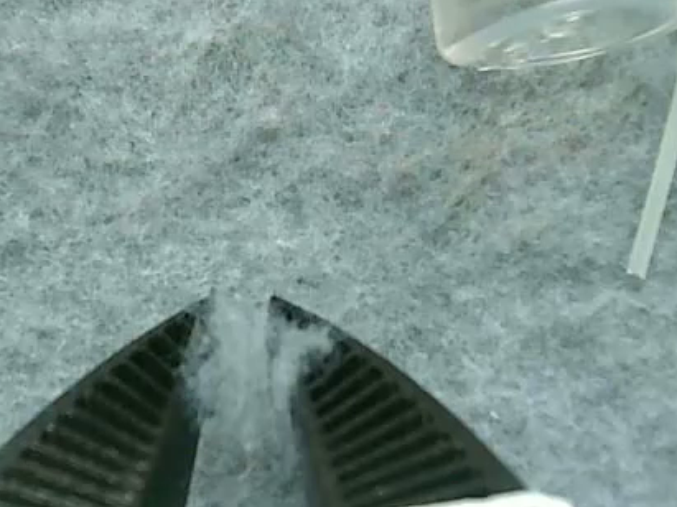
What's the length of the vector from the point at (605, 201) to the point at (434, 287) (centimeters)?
I get 3.4 cm.

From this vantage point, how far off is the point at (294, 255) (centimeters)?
It's about 13.6 cm away.

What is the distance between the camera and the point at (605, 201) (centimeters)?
13.7 cm.

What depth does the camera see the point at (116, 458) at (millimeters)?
94 mm from the camera.

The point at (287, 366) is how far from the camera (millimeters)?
The depth is 120 mm.

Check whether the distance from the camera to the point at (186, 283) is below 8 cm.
no

